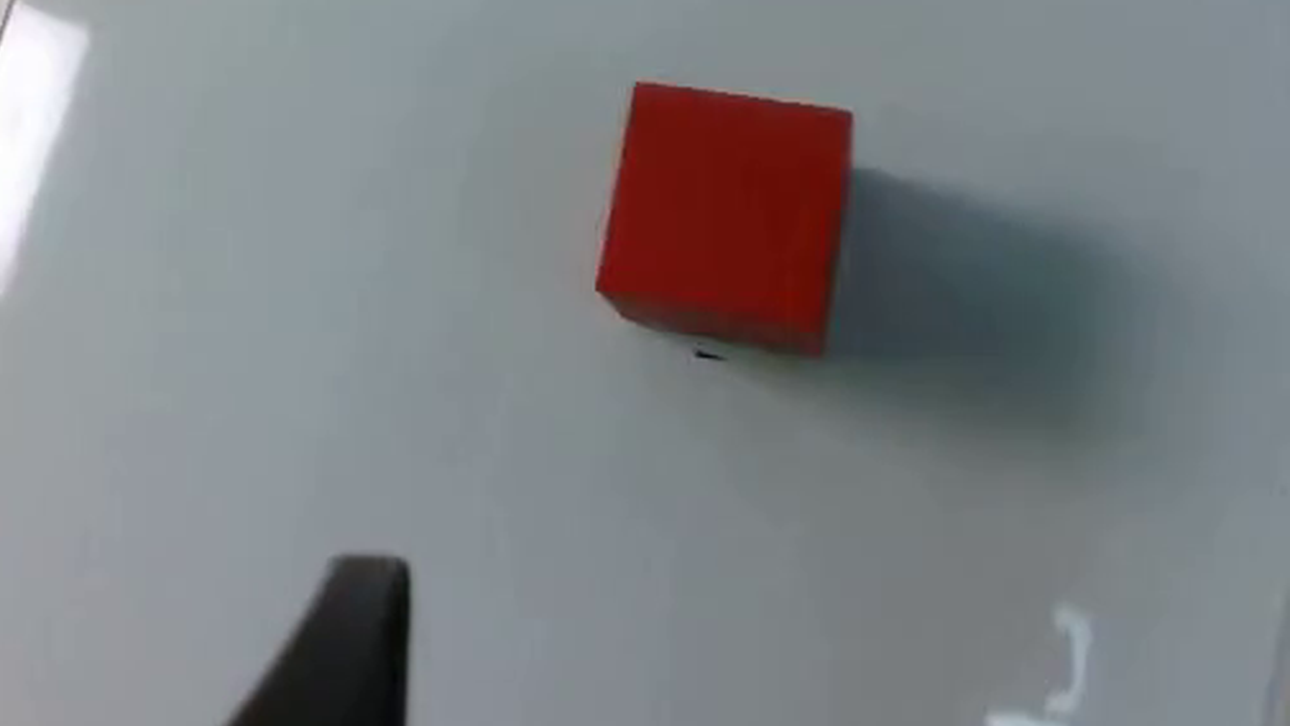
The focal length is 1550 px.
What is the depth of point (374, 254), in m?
0.41
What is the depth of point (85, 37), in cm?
44.8
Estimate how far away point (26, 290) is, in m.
0.44
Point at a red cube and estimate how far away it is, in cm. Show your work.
Position in the image: (731, 190)
Opposite edges: (707, 335), (743, 94)
Apparent size = sqrt((743 - 707)^2 + (335 - 94)^2) = 244 px
Actual size: about 5.6 cm
Distance from the camera = focal length * actual size / apparent size = 1550 * 5.6 / 244 = 35.6 cm
